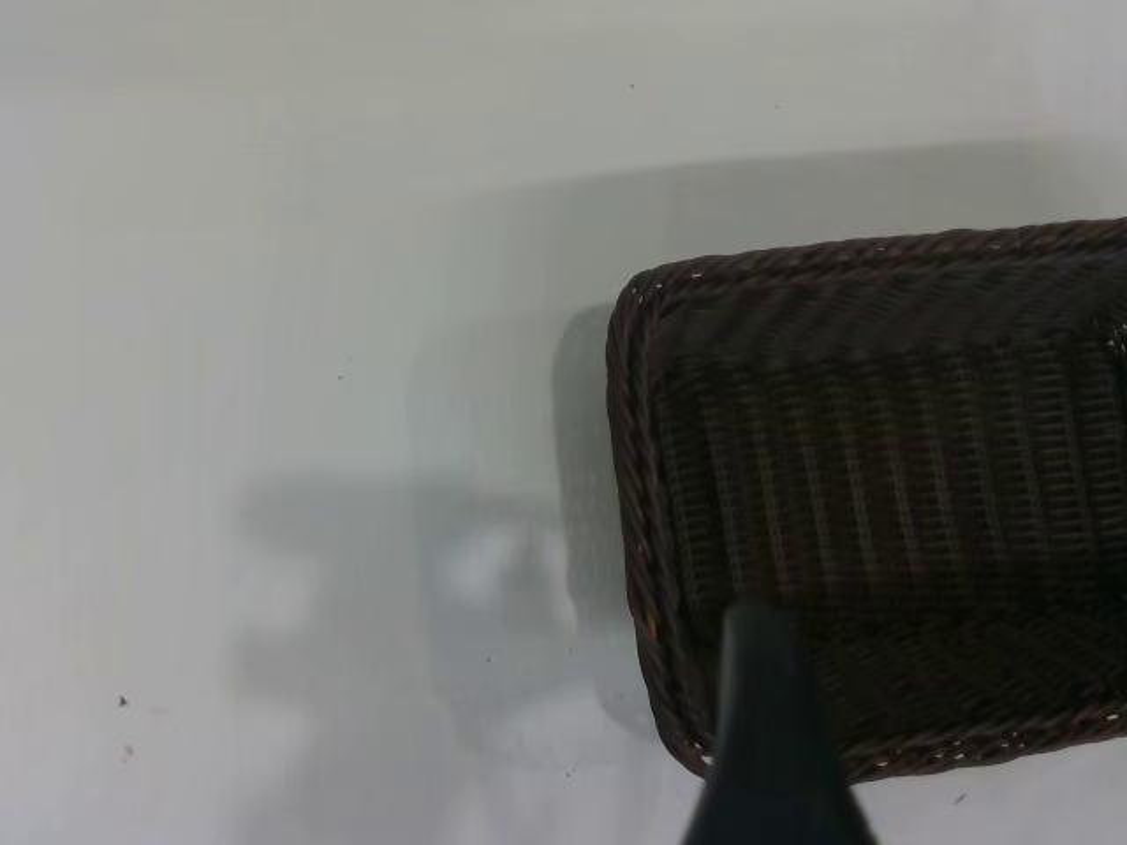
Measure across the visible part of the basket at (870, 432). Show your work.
Actual size ≈ 20.2 cm
Edges: (861, 240), (900, 773)
Apparent size = √((900 − 861)² + (773 − 240)²) = 534 px
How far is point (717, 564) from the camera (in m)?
0.496
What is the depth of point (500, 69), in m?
0.527
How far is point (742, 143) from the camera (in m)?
0.539
